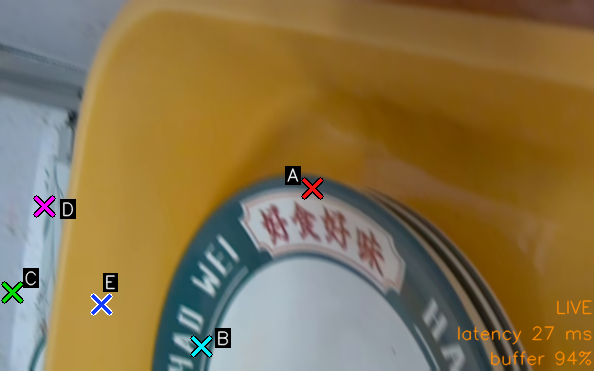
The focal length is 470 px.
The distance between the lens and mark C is 481 millimeters.
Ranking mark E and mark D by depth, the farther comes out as mark D.
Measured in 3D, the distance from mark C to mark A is 423 millimeters.
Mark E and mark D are 305 millimeters apart.
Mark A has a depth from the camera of 148 millimeters.
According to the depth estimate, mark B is 197 millimeters from the camera.
